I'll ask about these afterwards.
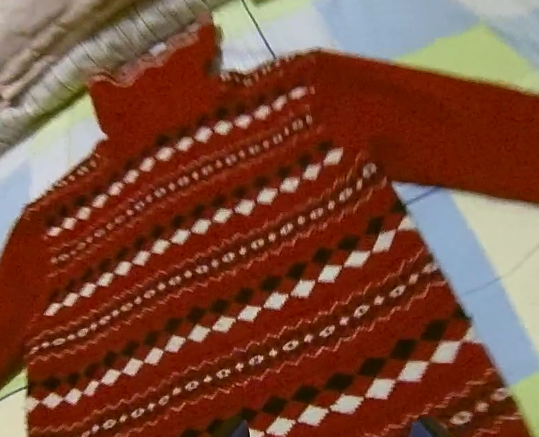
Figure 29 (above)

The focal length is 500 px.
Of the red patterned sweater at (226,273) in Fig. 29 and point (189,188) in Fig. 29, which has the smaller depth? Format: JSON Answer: {"result": "red patterned sweater at (226,273) in Fig. 29"}
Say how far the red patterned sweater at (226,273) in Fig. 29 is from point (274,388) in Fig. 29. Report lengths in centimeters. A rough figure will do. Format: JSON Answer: {"result_cm": 11}
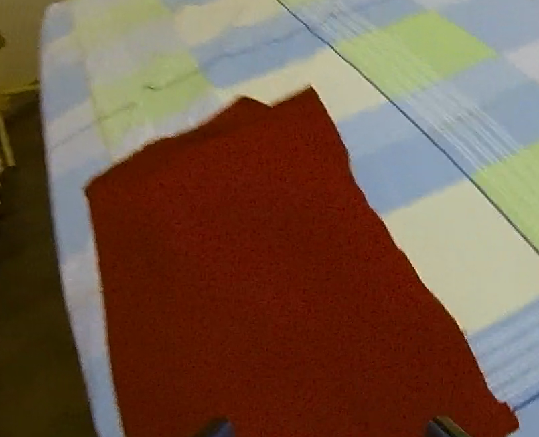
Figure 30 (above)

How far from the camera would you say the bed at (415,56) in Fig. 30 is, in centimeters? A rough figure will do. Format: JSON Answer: {"result_cm": 61}
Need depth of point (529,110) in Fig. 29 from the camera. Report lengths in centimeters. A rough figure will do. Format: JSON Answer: {"result_cm": 38}
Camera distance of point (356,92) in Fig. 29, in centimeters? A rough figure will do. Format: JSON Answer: {"result_cm": 46}
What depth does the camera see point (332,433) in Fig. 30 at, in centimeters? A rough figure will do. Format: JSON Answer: {"result_cm": 34}
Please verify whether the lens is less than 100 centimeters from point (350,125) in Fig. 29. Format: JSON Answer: {"result": true}
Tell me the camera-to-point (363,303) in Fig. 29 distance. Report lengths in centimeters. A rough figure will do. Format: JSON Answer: {"result_cm": 34}
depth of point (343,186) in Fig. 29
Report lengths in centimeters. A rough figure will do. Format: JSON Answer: {"result_cm": 40}
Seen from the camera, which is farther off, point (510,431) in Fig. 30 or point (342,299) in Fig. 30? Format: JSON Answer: {"result": "point (342,299) in Fig. 30"}
